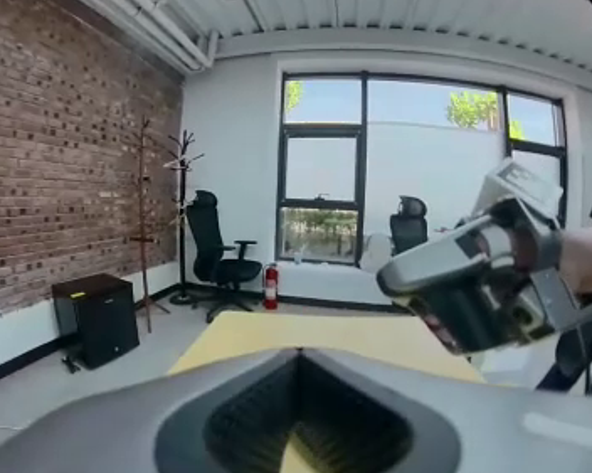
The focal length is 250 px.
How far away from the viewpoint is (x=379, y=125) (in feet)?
8.101

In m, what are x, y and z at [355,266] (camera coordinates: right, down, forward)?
(0.637, 0.327, 2.663)

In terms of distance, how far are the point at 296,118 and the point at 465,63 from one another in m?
1.882

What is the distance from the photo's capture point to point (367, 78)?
2.399 meters

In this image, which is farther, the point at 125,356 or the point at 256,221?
the point at 256,221

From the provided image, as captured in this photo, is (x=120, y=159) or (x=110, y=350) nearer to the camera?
(x=110, y=350)

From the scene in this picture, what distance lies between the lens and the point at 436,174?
2.420m

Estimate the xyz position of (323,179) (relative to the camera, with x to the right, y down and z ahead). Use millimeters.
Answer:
(299, -613, 2653)

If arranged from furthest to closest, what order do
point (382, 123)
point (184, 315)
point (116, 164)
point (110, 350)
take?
point (382, 123) > point (184, 315) > point (116, 164) > point (110, 350)

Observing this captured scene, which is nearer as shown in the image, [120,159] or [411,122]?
[120,159]

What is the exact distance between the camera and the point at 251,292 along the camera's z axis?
2613 mm

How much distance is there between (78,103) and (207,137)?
1.367 m

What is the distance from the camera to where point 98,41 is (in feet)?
4.319

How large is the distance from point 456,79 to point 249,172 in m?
2.511

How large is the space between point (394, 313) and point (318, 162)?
69.32 inches

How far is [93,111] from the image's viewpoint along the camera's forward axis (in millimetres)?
1466

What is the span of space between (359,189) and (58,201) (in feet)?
8.544

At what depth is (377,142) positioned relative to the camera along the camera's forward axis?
2.494m

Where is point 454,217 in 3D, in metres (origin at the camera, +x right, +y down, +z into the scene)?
(1.685, -0.182, 2.432)

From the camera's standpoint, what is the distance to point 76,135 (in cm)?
137.5

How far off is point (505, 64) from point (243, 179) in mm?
3078

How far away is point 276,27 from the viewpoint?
210.7 cm

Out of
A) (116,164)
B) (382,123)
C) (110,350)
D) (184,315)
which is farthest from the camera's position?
(382,123)
